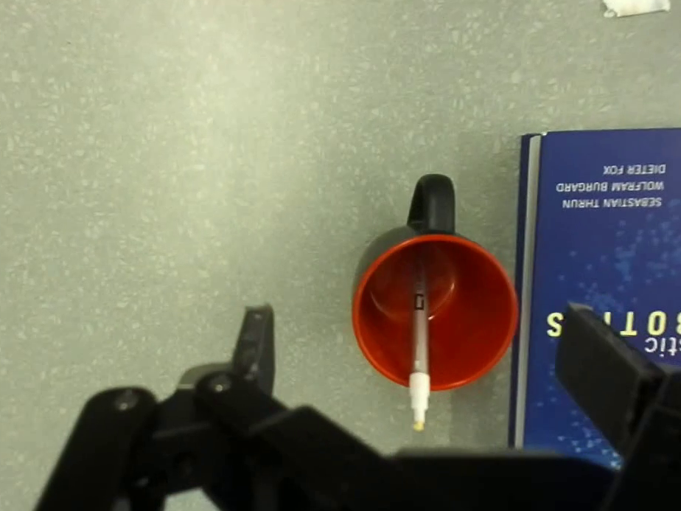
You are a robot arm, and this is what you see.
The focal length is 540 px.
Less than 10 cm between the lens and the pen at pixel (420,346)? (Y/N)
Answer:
N
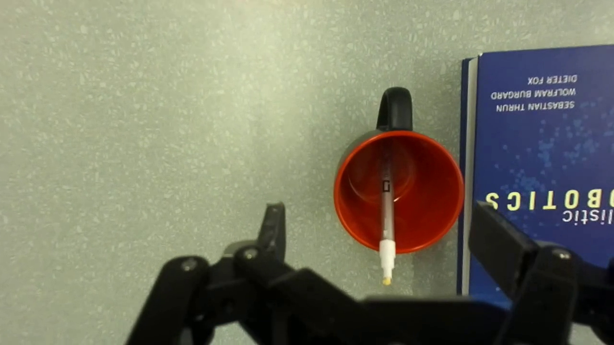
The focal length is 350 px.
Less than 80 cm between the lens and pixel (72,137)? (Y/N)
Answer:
Y
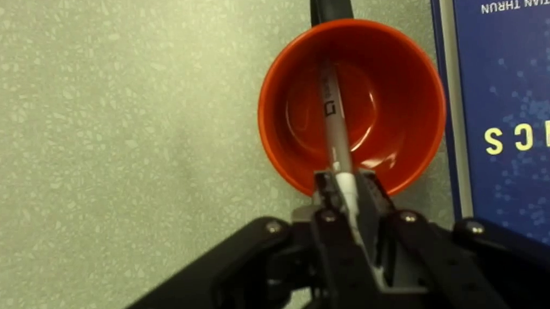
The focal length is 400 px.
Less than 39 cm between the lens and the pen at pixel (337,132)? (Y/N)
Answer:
Y
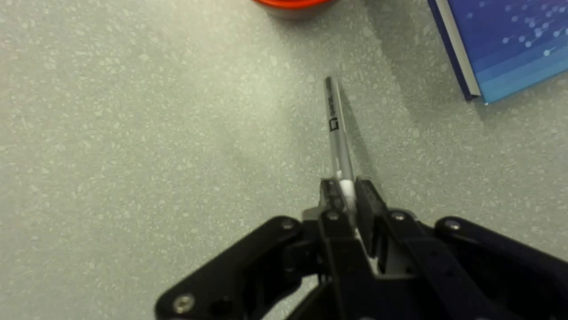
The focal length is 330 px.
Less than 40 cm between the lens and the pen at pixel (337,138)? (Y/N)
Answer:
Y
